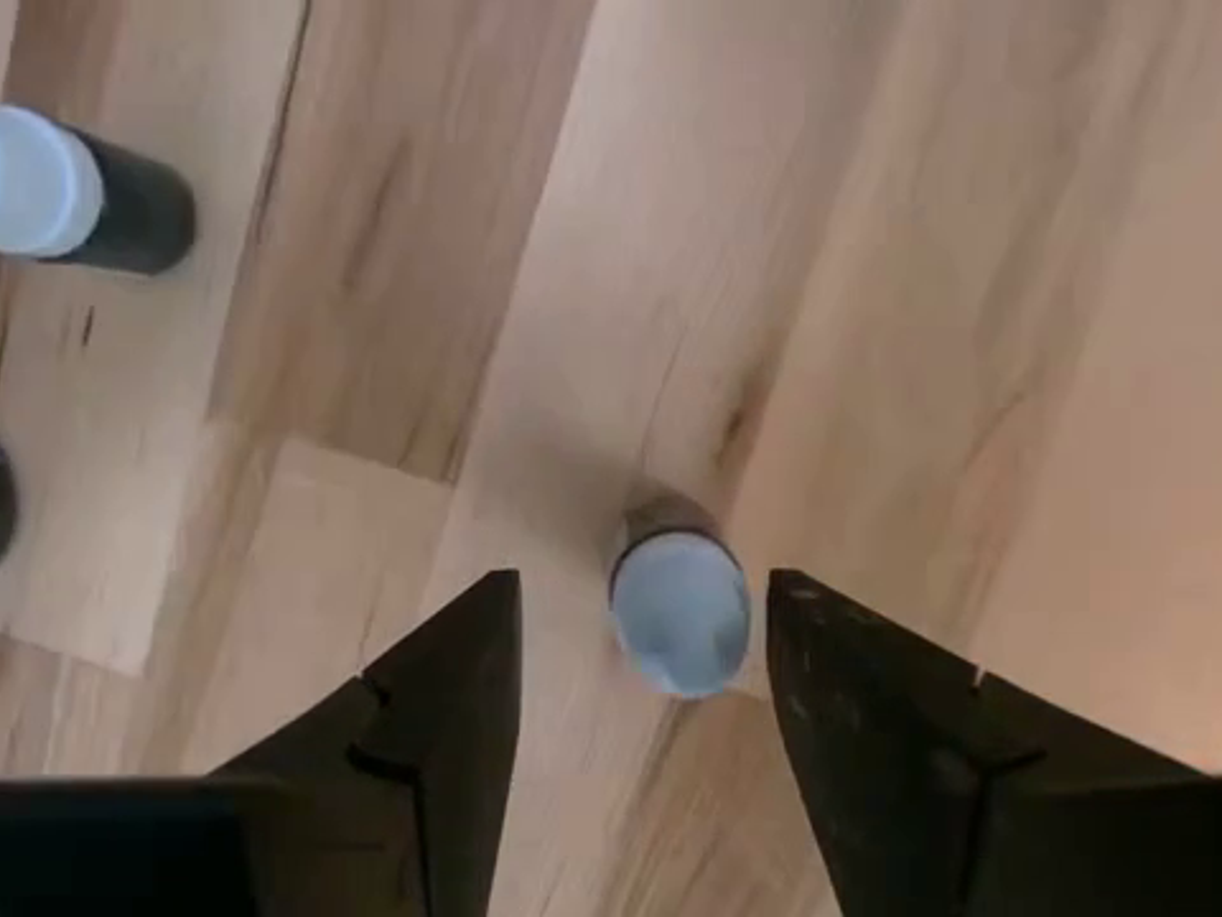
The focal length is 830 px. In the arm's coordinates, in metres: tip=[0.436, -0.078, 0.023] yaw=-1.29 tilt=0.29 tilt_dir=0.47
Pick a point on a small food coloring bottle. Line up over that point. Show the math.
Small food coloring bottle: at (675, 607)
Spot straight below the gripper: (648, 600)
Offset right in the image ≈ 0.003 m
Offset up in the image ≈ 0.001 m
Image right, in the arm's axes = (cos(yaw), sin(yaw)) = (cos(-1.29), sin(-1.29)) = (0.277, -0.961)
Image up, in the arm's axes = (-sin(yaw), cos(yaw)) = (0.961, 0.277)
Move = offset right · image right + offset up · image up = 0.003 · (0.277, -0.961) + 0.001 · (0.961, 0.277) = (0.002, -0.003) m
New position = tip + move = (0.436, -0.078) + (0.002, -0.003) = (0.438, -0.081) m
Distance to move = √(0.002² + (-0.003)²) = 0.004 m
Lined up to begin with (within 0.02 m)? 0.004 < 0.02, so yes
